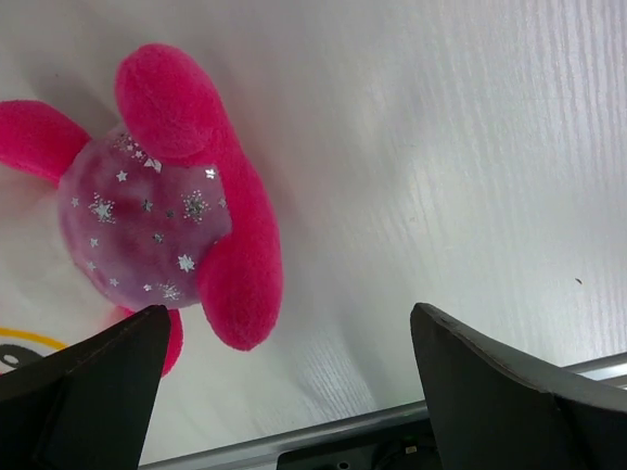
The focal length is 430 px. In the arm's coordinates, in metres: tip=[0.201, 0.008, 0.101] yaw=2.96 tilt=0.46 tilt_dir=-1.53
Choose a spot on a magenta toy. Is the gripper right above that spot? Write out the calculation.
Magenta toy: pixel (165, 206)
Going straight down, the gripper lands at: (308, 230)
Offset right in the picture ~ -0.050 m
Offset up in the picture ~ 0.033 m
Picture right, in the arm's axes = (cos(yaw), sin(yaw)) = (cos(2.96), sin(2.96)) = (-0.984, 0.181)
Picture up, in the arm's axes = (-sin(yaw), cos(yaw)) = (-0.181, -0.984)
Move = offset right * picture right + offset up * picture up = -0.050 * (-0.984, 0.181) + 0.033 * (-0.181, -0.984) = (0.043, -0.042) m
Goal = tip + move = (0.201, 0.008) + (0.043, -0.042) = (0.244, -0.034) m
Length of the move = sqrt(0.043**2 + (-0.042)**2) = 0.060 m
Lined up (within 0.02 m)? 0.060 >= 0.02, so no
